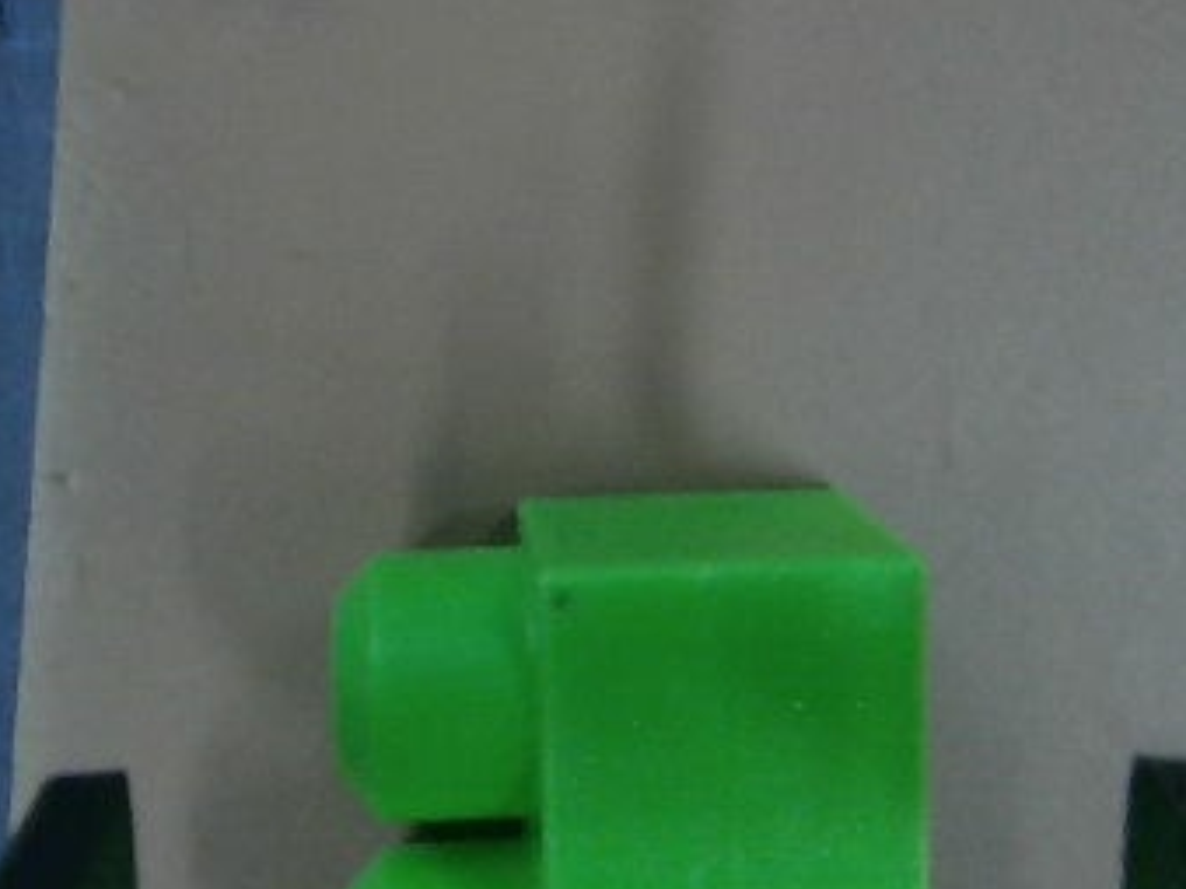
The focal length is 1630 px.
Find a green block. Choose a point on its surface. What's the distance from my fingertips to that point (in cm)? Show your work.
Where the fingertips would meet: pixel (620, 803), depth ~ 16.0 cm
Green block: pixel (669, 687), depth ~ 15.4 cm
Ahead = object depth - fingertip depth = 15.4 - 16.0 = -0.6 cm
Right of the fingertips ~ 0.4 cm
Down from the fingertips ~ -1.3 cm
Straight-line distance = sqrt(ahead**2 + right**2 + down**2) = sqrt((-0.6)**2 + 0.4**2 + (-1.3)**2) = 1.5 cm
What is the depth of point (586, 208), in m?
0.185
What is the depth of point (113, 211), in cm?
18.2
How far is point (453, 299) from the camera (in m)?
0.185
